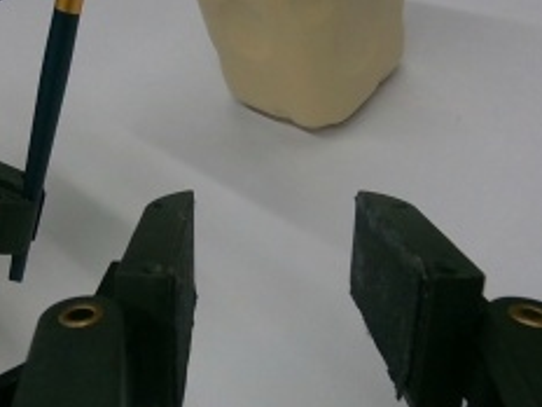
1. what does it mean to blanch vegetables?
Boil briefly, then chill in ice water
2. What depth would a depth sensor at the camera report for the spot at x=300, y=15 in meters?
About 0.213 m.
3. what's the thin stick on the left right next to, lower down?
It's next to a black gripper-like part at the left edge.
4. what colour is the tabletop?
The tabletop is white.
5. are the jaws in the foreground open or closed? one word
Open
